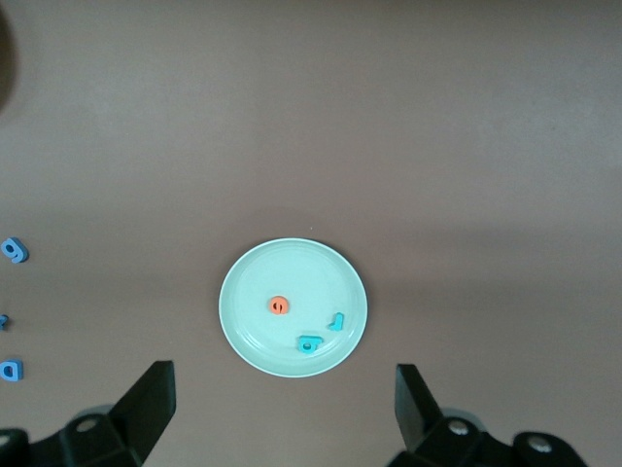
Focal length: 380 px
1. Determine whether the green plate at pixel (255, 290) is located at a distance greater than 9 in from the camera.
yep
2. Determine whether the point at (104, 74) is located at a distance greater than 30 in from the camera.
nope
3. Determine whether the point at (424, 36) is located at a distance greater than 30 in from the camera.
nope
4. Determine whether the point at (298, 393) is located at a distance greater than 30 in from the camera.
nope
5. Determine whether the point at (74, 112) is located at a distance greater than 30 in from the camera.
nope
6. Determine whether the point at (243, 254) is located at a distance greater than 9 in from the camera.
yep
